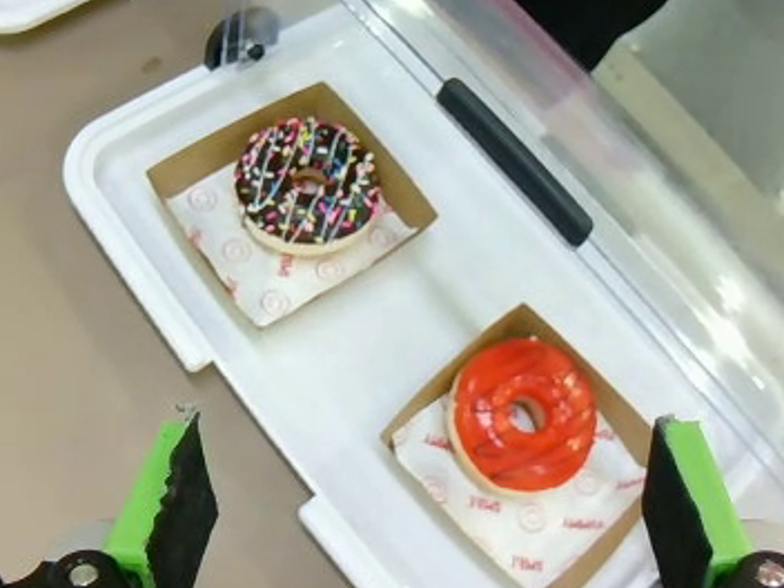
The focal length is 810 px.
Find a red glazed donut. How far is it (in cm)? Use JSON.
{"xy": [526, 375], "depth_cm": 47.1}
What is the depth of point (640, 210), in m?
0.34
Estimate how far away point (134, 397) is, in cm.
45.3
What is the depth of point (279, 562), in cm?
42.6
